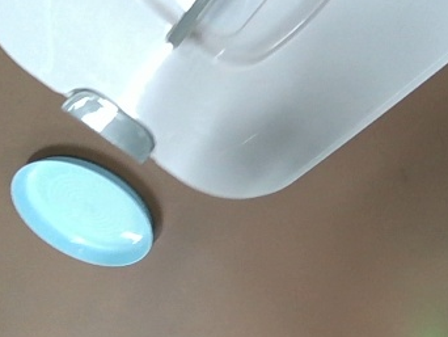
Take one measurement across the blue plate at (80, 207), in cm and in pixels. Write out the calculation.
Actual size ≈ 18.6 cm
Edge pixels: (15, 176), (150, 244)
Apparent size = √((150 - 15)² + (244 - 176)²) = 151 px
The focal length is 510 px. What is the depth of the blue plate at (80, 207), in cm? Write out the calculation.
Distance = focal length · actual size / apparent size = 510 · 18.6 / 151 = 62.8 cm
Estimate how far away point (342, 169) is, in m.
0.54
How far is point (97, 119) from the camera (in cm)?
33.9
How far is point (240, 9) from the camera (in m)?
0.28
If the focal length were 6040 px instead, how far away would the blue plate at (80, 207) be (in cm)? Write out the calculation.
Distance = focal length · actual size / apparent size = 6040 · 18.6 / 151 = 744.0 cm
